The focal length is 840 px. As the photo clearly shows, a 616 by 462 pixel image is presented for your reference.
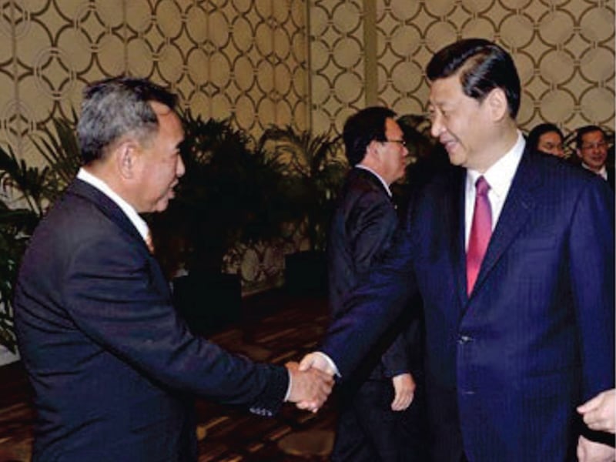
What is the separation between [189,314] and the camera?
646 centimetres

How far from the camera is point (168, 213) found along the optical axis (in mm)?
6047

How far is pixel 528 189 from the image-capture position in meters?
2.07

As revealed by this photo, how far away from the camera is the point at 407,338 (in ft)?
10.3

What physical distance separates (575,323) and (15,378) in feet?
13.7

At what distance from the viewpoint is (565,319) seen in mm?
2041

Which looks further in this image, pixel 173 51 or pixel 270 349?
pixel 173 51

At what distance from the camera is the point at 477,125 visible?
2.14 m

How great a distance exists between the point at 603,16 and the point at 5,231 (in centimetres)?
629

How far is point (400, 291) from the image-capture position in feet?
8.28

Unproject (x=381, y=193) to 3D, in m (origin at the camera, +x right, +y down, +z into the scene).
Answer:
(0.28, -0.14, 3.16)

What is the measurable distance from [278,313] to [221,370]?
5275 millimetres

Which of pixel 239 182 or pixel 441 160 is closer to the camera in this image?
pixel 441 160

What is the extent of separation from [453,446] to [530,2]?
23.5 feet

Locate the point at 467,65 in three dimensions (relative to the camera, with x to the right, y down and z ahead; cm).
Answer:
(41, -42, 214)

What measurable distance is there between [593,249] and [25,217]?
11.0ft

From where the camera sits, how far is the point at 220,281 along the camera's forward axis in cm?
661

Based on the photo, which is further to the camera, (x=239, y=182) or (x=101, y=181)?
(x=239, y=182)

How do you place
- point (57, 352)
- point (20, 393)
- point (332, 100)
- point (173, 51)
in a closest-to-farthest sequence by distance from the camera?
point (57, 352), point (20, 393), point (173, 51), point (332, 100)

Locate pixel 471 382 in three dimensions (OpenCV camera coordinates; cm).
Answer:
(41, 38, 209)

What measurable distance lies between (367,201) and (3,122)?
3467mm

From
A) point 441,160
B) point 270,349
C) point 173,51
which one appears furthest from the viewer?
point 173,51

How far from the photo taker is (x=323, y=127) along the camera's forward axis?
9.38 metres
